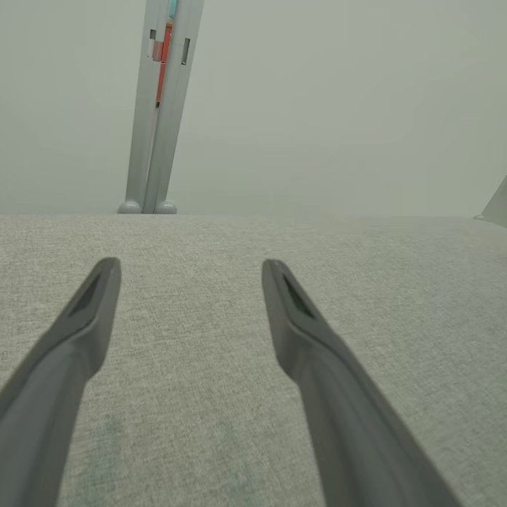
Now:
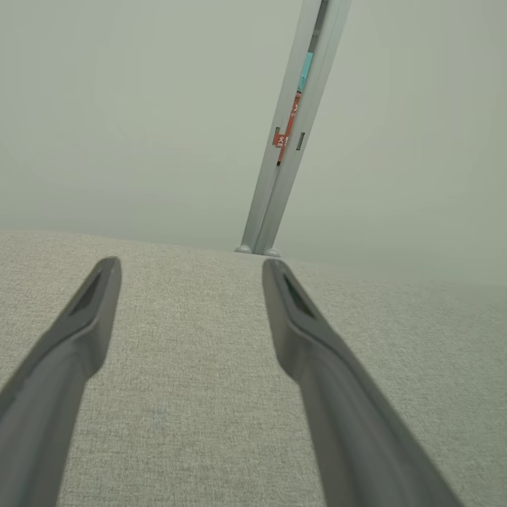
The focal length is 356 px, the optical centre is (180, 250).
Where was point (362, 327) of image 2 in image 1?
hidden
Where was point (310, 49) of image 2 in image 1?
out of view
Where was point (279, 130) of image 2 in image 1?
[155, 34]
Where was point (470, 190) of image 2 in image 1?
[376, 111]
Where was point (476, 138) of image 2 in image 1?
[383, 47]
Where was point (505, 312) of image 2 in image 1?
[455, 252]
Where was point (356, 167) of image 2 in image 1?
[256, 87]
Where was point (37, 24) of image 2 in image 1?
out of view
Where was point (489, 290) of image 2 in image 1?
[424, 225]
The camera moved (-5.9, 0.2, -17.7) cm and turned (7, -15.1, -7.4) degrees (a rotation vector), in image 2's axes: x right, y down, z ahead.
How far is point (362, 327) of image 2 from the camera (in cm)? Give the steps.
In image 1: hidden, so can't triangulate
Depth by eye ≈ 35.6 cm
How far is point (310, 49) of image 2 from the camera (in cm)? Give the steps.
In image 1: out of view, so can't triangulate
Depth by eye ≈ 63.6 cm
